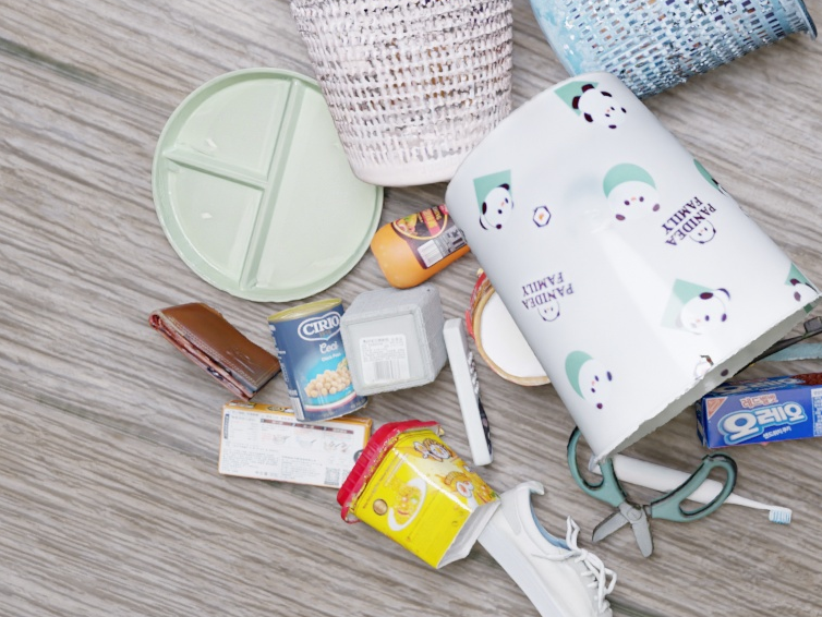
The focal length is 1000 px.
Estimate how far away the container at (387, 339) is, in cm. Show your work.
Edge pixels: (392, 288), (392, 391)
True size across the view: about 10.1 cm
Apparent size = 391 - 288 = 103 px
Distance from the camera = focal length * true size / apparent size = 1000 * 10.1 / 103 = 98.1 cm
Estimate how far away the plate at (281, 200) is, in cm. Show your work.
Edge pixels: (268, 69), (268, 303)
True size across the view: about 23.3 cm
Apparent size = 303 - 69 = 234 px
Distance from the camera = focal length * true size / apparent size = 1000 * 23.3 / 234 = 99.6 cm
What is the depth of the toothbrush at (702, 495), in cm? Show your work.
Edge pixels: (614, 465), (791, 514)
True size across the view: about 19.3 cm
Apparent size = sqrt((791 - 614)^2 + (514 - 465)^2) = 184 px
Distance from the camera = focal length * true size / apparent size = 1000 * 19.3 / 184 = 104.9 cm
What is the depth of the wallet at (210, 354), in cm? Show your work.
Edge pixels: (165, 307), (265, 385)
True size across the view: about 12.5 cm
Apparent size = sqrt((265 - 165)^2 + (385 - 307)^2) = 127 px
Distance from the camera = focal length * true size / apparent size = 1000 * 12.5 / 127 = 98.4 cm
